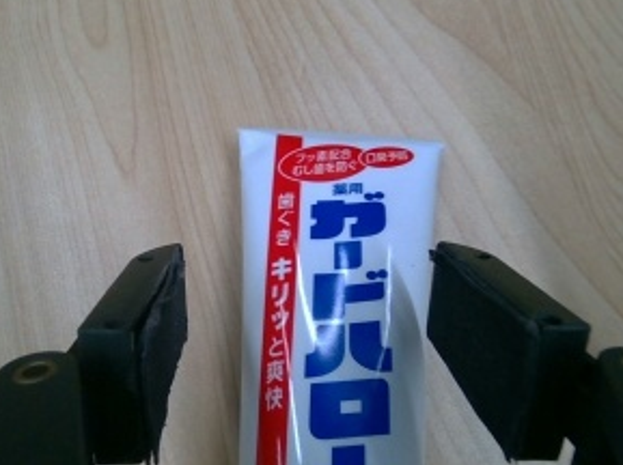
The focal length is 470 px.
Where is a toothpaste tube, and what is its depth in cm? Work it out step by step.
Pixel: (337, 190)
Endpoints: (244, 315), (425, 315)
Apparent size = 425 - 244 = 181 px
True size ≈ 4.4 cm
Depth = focal length · true size / apparent size = 470 · 4.4 / 181 = 11.4 cm
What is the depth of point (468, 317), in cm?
8.4
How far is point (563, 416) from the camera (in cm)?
7.0
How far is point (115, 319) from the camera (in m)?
0.069
